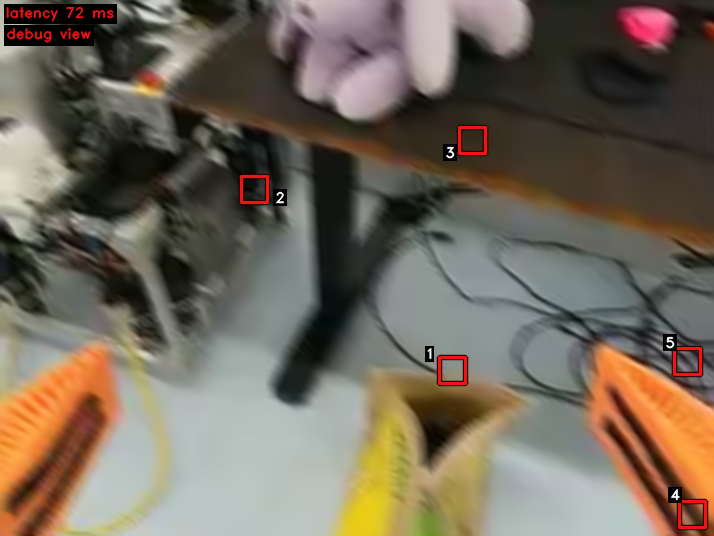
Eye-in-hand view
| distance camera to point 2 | 1.220 m |
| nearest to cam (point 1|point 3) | point 3 |
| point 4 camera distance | 0.130 m |
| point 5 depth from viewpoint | 1.163 m |
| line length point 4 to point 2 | 1.148 m |
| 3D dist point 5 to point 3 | 0.836 m |
